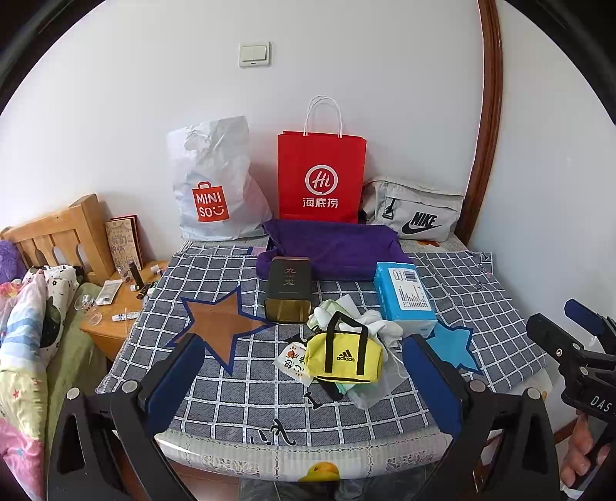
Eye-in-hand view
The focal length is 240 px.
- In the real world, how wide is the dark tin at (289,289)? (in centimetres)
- 8.0 centimetres
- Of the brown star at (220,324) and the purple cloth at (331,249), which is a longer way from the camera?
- The purple cloth
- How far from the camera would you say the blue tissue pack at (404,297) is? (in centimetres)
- 39.8 centimetres
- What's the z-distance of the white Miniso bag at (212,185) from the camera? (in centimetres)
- 49.1 centimetres
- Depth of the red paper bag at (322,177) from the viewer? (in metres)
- 0.586 metres
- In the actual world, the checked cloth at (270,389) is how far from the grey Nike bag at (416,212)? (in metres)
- 0.602 metres
